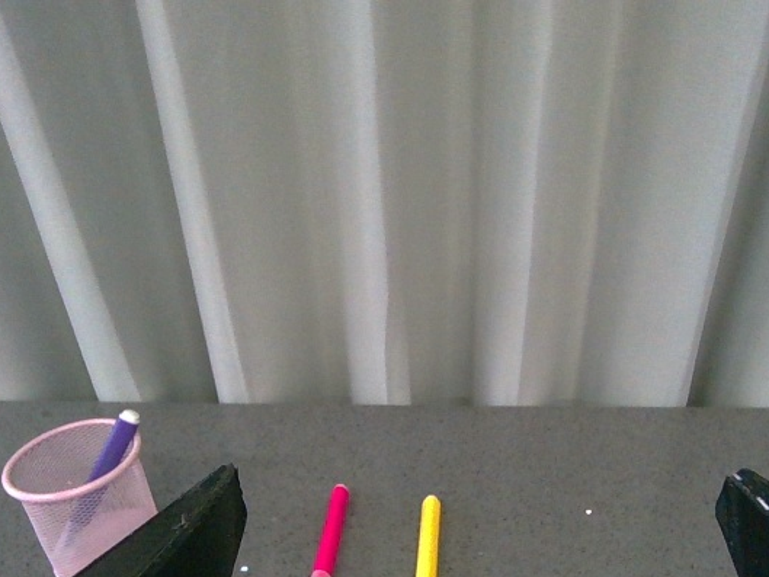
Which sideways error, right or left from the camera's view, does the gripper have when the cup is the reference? Right.
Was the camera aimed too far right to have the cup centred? Yes.
